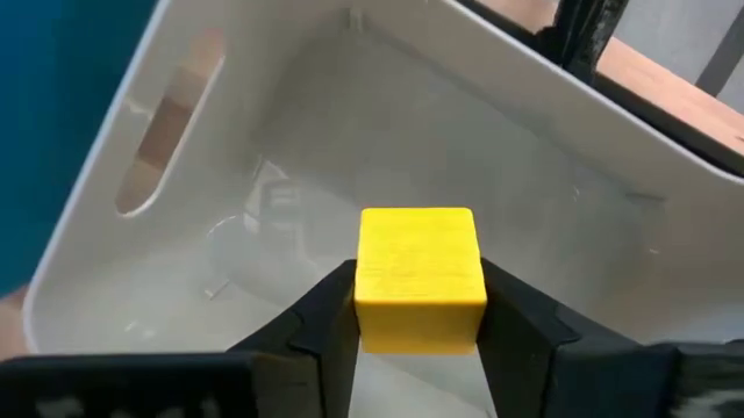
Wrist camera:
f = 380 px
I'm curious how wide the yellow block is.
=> 0.029 meters
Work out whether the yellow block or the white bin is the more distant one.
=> the white bin
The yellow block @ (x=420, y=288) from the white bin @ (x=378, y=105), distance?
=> 0.102 meters
